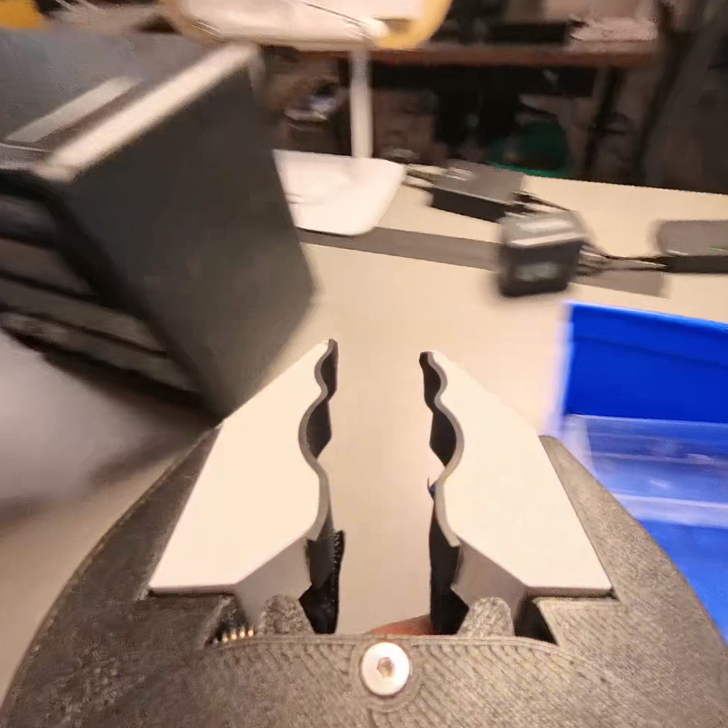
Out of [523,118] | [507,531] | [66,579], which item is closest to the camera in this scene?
[507,531]

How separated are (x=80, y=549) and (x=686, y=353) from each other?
0.43 metres

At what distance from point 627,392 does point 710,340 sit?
0.06 m

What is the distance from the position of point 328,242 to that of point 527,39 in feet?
4.45

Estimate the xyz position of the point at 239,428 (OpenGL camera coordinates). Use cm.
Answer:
(-2.9, -1.5, -9.6)

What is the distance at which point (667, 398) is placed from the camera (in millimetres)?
264

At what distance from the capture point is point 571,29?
1267mm

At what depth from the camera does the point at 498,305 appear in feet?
1.29

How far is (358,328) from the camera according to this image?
40.0 centimetres

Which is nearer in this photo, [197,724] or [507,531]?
[197,724]

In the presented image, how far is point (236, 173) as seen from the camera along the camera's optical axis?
10.95 inches

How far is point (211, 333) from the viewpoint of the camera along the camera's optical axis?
0.29 metres

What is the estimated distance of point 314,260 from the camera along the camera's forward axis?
1.552ft

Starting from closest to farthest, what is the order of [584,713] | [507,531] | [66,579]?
[584,713], [507,531], [66,579]

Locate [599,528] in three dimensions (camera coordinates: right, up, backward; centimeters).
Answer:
(4.3, -3.0, -6.9)

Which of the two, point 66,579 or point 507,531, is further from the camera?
point 66,579

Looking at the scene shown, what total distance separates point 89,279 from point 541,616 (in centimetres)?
30.0

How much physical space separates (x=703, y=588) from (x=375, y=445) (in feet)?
0.74

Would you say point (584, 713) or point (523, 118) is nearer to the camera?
point (584, 713)

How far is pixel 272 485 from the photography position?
0.08 metres

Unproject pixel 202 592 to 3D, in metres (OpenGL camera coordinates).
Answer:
(-0.025, -0.035, -0.062)

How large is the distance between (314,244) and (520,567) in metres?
0.47

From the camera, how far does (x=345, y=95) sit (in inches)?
79.22
